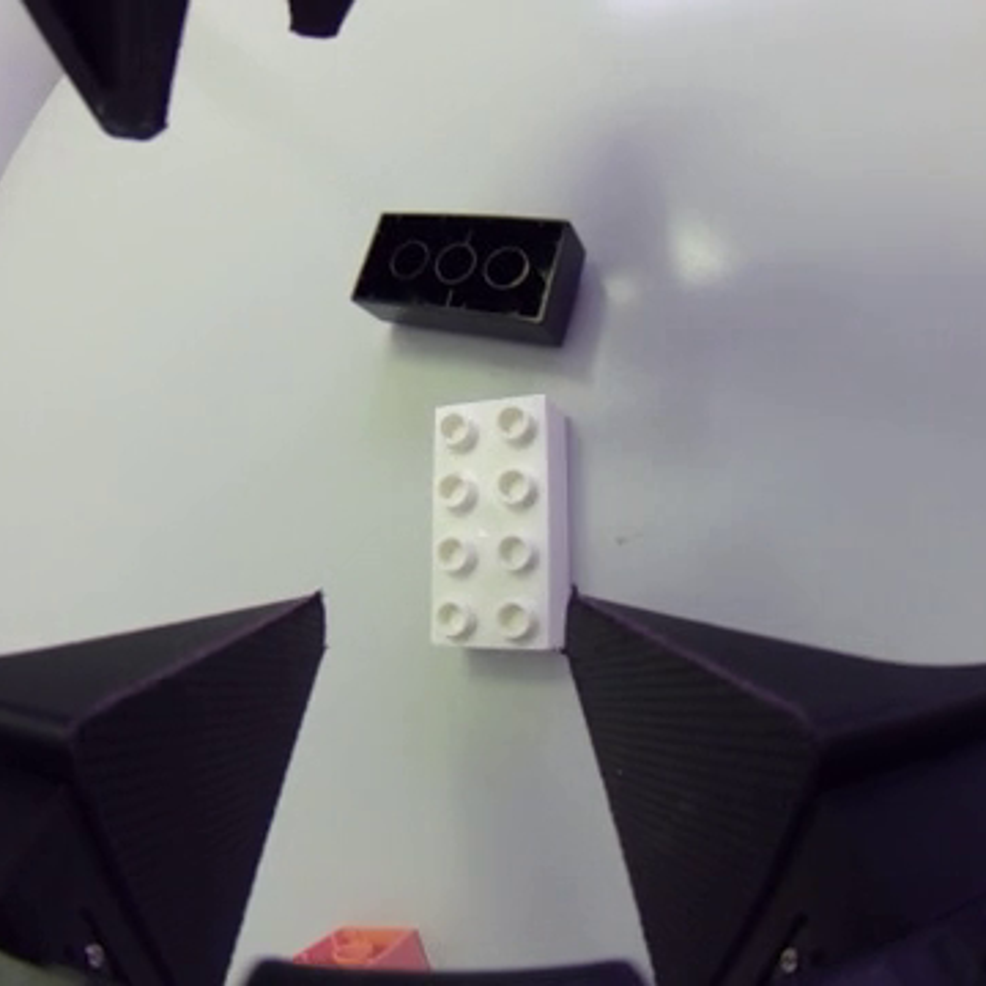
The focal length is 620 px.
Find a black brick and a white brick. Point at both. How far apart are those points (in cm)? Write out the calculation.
Black brick: pixel (469, 275), depth ≈ 17.1 cm
White brick: pixel (497, 521), depth ≈ 16.5 cm
Offset across the image ≈ 6.9 cm
Depth offset = 17.1 - 16.5 = 0.6 cm
Distance = √(offset across the image² + depth offset²) = √(6.9² + 0.6²) = 6.9 cm
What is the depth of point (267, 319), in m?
0.234
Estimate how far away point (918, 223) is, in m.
0.132
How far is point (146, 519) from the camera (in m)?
0.244
